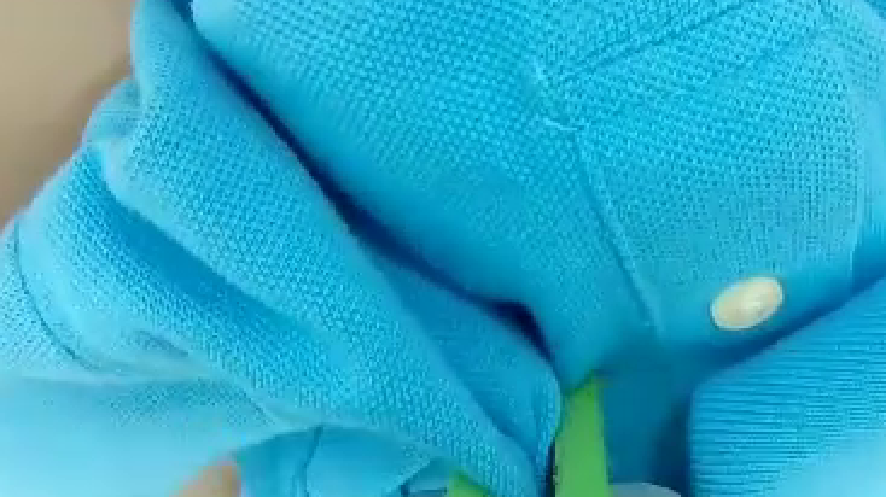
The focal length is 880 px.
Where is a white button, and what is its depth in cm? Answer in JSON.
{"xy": [747, 302], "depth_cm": 13.1}
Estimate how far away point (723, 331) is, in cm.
13.4
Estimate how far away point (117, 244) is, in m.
0.112
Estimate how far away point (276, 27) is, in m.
0.106
